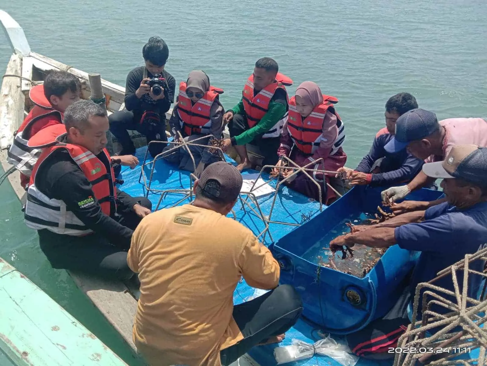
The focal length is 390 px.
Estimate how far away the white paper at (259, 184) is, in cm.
437.9
